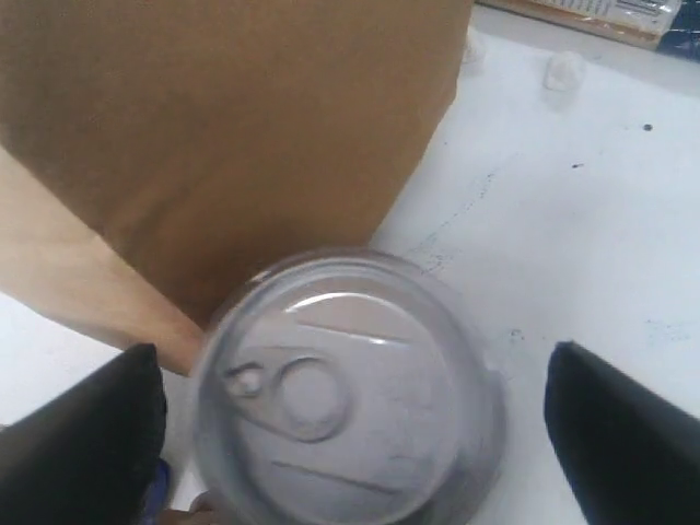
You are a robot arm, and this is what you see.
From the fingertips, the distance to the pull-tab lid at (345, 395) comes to 0.6 cm.
